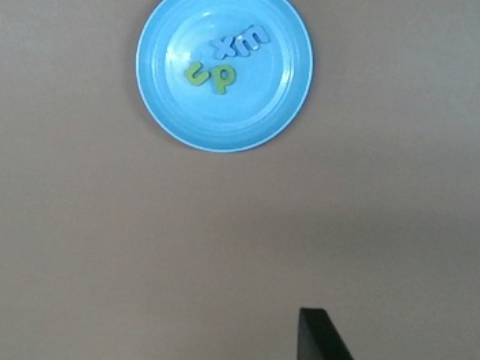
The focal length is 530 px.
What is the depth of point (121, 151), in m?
0.64
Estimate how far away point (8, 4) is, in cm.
62.5
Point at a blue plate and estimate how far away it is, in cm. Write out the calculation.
Location: (172, 99)
Edges: (136, 64), (313, 64)
Apparent size = 313 - 136 = 177 px
Real size: about 20.0 cm
Distance = focal length * real size / apparent size = 530 * 20.0 / 177 = 59.9 cm
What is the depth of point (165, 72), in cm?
61.7
